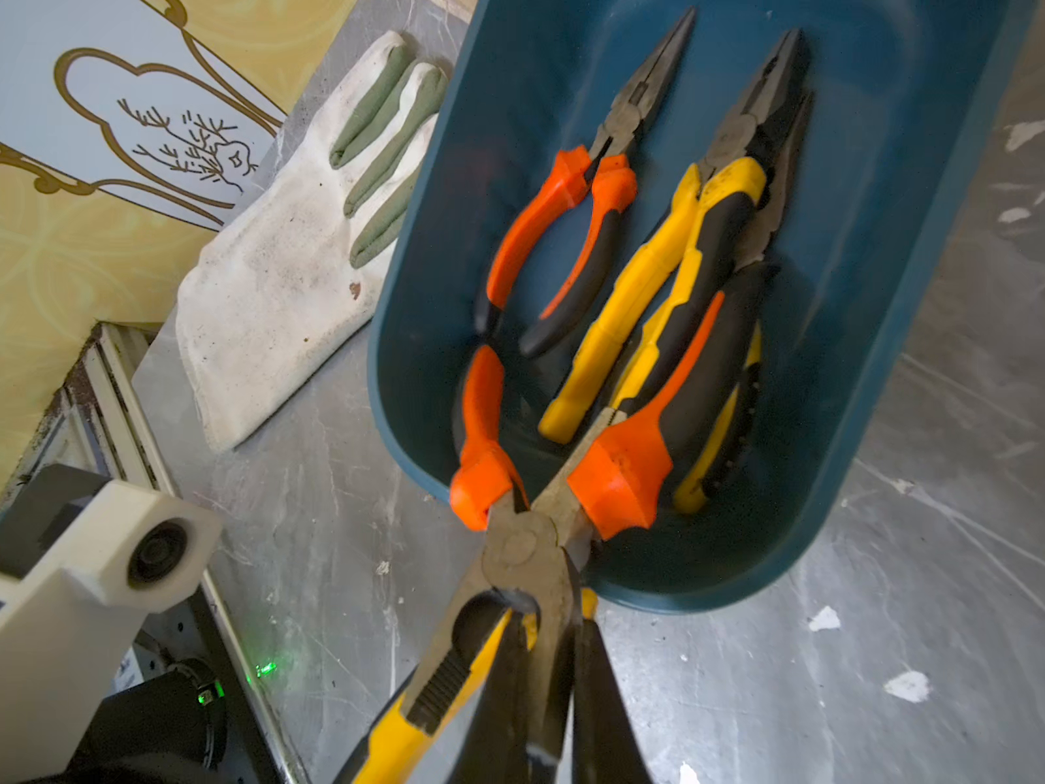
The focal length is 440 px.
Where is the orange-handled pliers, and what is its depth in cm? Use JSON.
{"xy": [595, 170], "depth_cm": 20.0}
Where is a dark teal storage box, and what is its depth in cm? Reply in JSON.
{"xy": [913, 63], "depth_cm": 15.9}
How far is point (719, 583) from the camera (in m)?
0.12
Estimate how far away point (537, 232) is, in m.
0.21
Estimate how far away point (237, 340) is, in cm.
29.0
